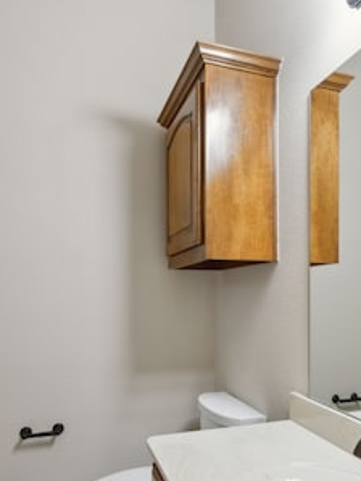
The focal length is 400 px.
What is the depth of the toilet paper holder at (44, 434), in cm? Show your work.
Edge pixels: (18, 435), (64, 429)
True size ≈ 20.4 cm
Apparent size = √((64 − 18)² + (435 − 429)²) = 46 px
Distance from the camera = focal length × true size / apparent size = 400 × 20.4 / 46 = 177.4 cm
